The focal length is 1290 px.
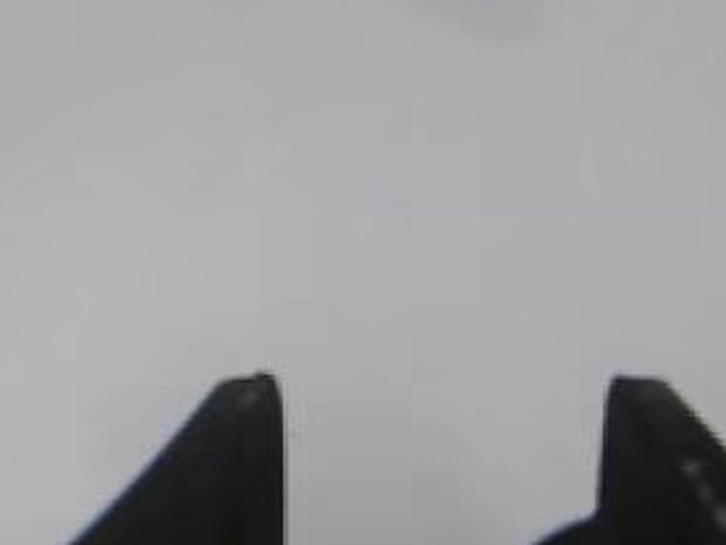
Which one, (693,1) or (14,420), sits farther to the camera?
(693,1)

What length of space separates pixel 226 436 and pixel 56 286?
0.258 meters

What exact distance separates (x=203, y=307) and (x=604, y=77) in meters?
0.142

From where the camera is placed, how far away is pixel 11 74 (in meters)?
0.378

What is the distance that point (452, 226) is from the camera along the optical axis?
0.369 m

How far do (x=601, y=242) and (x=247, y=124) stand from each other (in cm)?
10.9

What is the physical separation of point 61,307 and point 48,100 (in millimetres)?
65

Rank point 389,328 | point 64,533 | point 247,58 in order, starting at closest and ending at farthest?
point 64,533 < point 389,328 < point 247,58

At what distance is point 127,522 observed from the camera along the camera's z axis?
0.307ft

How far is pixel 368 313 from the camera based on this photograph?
35.7 centimetres

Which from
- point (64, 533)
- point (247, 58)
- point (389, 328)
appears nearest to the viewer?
point (64, 533)

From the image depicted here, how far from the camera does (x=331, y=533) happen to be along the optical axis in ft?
1.096

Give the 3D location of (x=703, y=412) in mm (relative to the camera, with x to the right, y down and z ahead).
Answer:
(92, 38, 354)

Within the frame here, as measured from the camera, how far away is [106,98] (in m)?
0.377

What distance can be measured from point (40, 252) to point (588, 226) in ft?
0.505

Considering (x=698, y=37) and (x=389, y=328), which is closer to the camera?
(x=389, y=328)

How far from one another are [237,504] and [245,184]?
0.275 m

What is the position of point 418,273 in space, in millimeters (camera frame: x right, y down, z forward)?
(15, 0, 362)

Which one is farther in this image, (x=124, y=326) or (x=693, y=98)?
(x=693, y=98)

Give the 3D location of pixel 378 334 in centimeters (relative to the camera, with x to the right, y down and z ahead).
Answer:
(0.4, 1.7, 35.5)

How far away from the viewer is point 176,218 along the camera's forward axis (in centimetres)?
36.3

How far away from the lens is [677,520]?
0.092m

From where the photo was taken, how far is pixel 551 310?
14.22 inches
